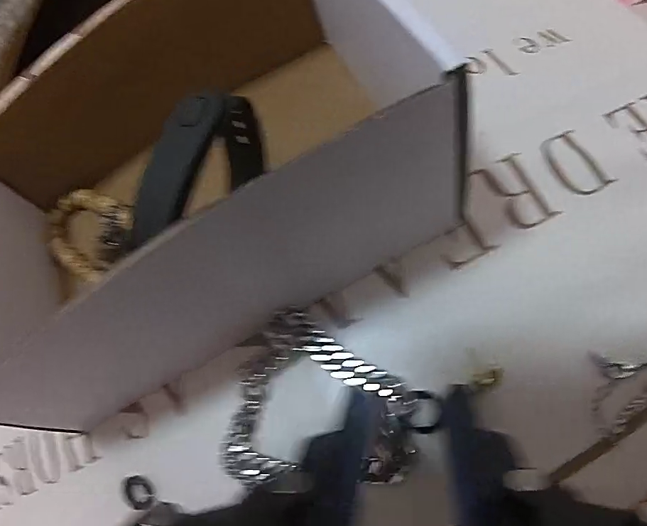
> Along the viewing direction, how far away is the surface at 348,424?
10.2 cm from the camera.
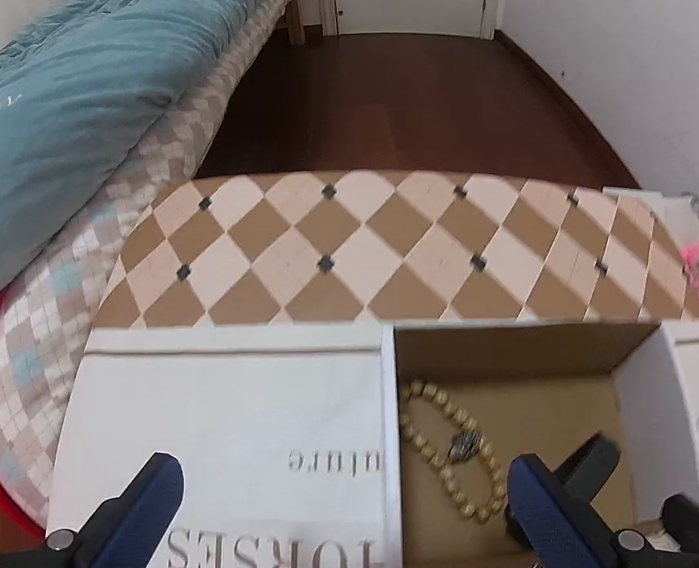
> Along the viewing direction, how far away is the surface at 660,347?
18.3 cm from the camera.
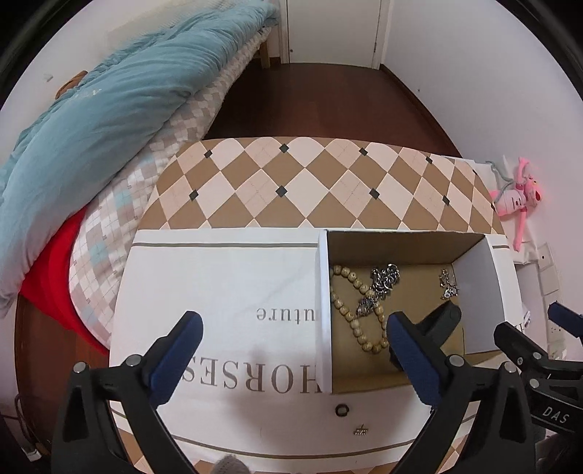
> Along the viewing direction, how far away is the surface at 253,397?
17.3 cm from the camera.
